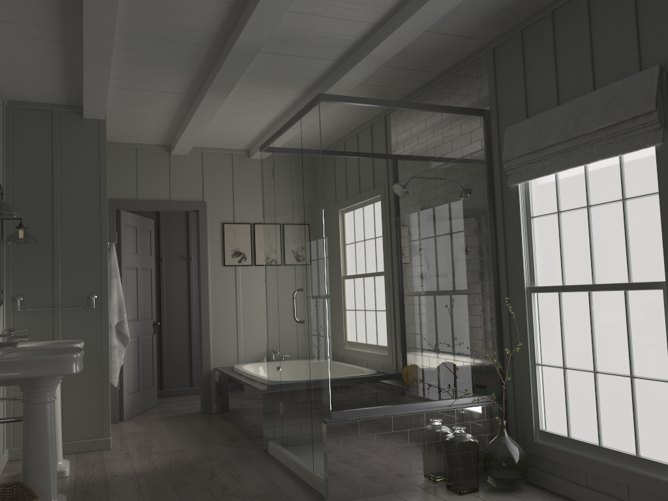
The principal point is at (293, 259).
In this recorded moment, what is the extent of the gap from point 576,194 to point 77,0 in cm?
291

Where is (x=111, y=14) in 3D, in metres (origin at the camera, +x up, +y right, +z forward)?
(1.30, -0.96, 3.05)

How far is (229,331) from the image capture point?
6.06m

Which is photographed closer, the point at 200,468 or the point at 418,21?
the point at 418,21

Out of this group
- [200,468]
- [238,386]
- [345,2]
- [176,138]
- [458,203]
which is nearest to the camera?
[345,2]

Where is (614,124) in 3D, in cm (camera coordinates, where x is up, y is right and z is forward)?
(67, 159, 285)

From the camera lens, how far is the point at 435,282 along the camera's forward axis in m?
3.60

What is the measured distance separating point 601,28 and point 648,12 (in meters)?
0.26

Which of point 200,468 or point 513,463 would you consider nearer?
point 513,463

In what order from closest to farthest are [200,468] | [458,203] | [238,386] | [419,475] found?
[419,475] < [458,203] < [200,468] < [238,386]

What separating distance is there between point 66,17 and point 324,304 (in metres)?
2.20

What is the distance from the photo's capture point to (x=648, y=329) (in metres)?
2.76

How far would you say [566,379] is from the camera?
10.6ft

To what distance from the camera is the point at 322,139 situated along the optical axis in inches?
134

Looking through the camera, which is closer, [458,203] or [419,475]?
[419,475]

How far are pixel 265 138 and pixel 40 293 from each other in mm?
2559

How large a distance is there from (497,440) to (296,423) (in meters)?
1.26

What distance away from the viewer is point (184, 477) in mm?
3811

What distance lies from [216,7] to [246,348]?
3.73 m

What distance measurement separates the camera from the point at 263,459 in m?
4.16

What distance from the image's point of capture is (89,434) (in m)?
4.57

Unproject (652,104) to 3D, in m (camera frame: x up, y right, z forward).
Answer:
(0.71, 1.65, 2.64)

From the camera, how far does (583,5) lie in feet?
10.1
